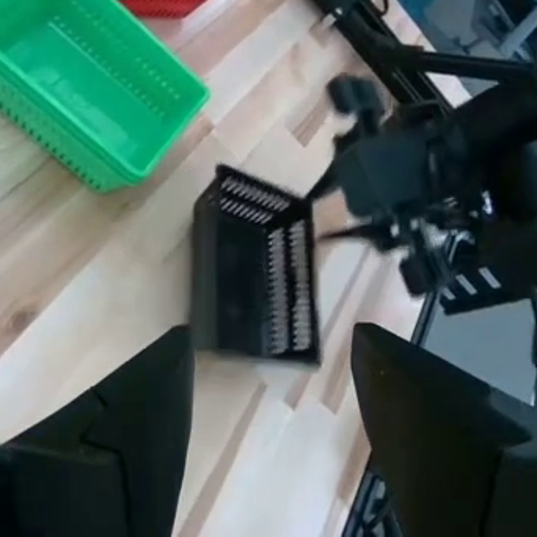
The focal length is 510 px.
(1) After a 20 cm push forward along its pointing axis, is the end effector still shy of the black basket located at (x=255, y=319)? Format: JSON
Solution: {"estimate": true}
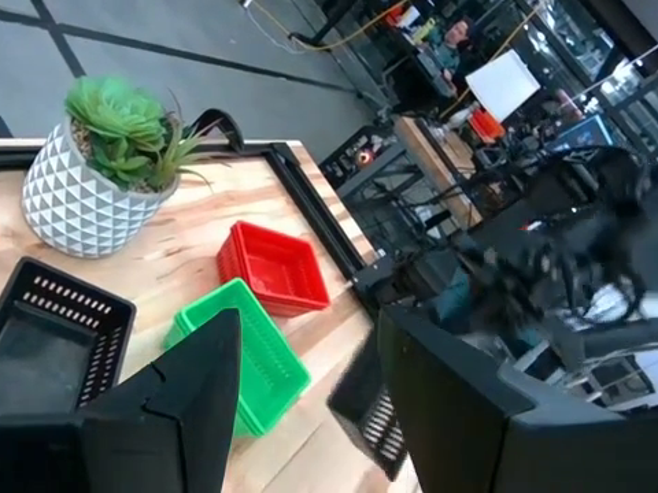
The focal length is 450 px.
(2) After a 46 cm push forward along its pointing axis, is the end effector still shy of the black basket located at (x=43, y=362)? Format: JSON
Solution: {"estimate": false}
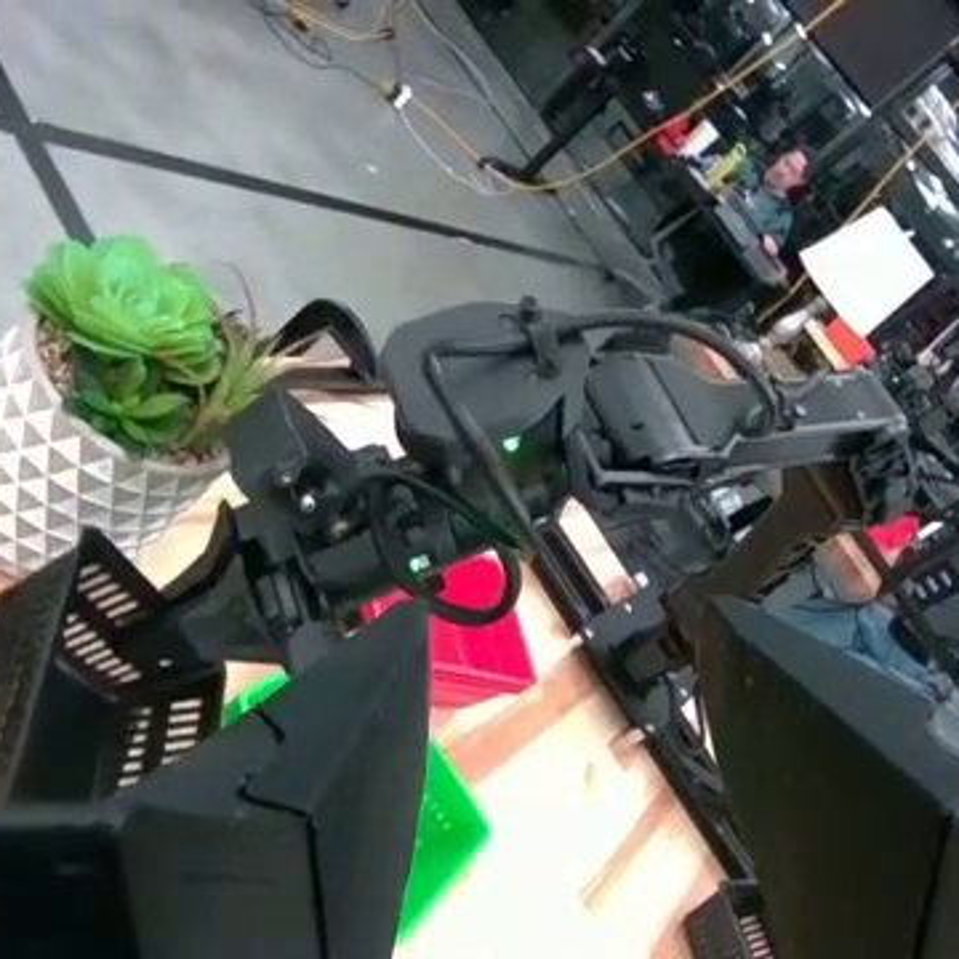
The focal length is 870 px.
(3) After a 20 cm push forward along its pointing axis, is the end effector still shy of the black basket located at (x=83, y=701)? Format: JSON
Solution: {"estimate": true}
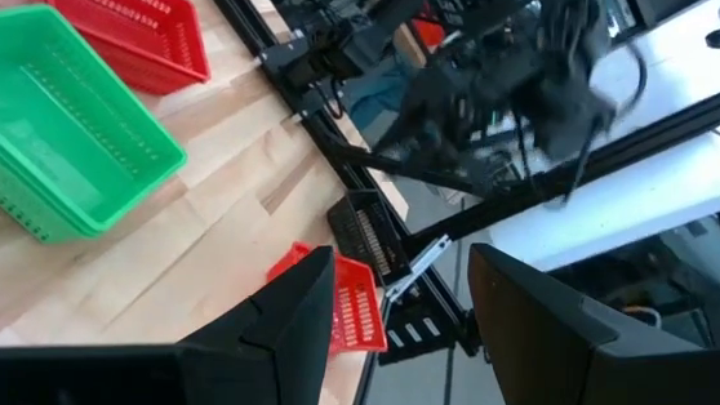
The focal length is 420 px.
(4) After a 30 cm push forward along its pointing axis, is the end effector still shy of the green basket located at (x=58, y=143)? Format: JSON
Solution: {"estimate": false}
